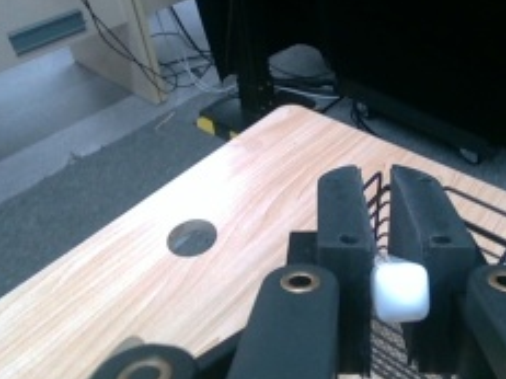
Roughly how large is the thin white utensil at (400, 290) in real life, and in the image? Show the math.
Physical size ≈ 1.0 cm
Endpoints: (400, 259), (400, 323)
Apparent size = 323 − 259 = 64 px
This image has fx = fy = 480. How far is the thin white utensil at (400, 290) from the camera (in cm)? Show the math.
Distance = focal length × physical size / apparent size = 480 × 1.0 / 64 = 7.5 cm
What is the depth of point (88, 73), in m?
1.938
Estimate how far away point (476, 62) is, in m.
1.278
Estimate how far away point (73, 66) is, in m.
1.977
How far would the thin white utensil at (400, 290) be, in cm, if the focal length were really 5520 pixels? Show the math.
Distance = focal length × physical size / apparent size = 5520 × 1.0 / 64 = 86.2 cm
